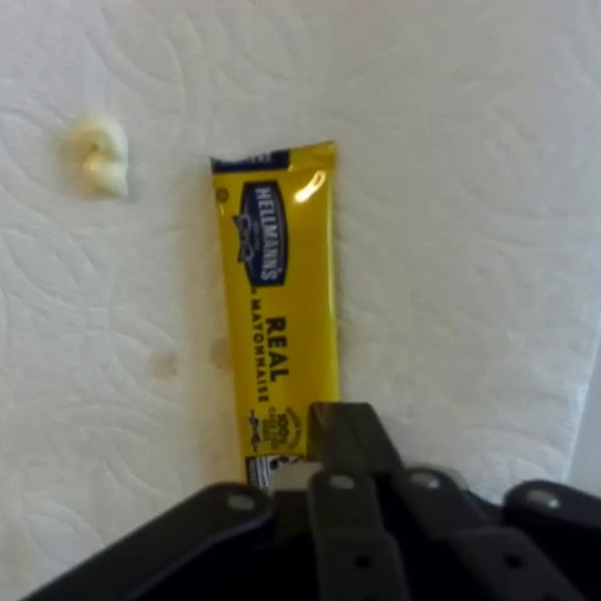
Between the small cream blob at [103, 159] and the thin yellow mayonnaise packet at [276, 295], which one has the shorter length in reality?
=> the small cream blob
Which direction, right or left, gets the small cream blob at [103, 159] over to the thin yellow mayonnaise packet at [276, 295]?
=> right
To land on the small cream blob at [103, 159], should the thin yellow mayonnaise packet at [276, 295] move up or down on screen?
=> up
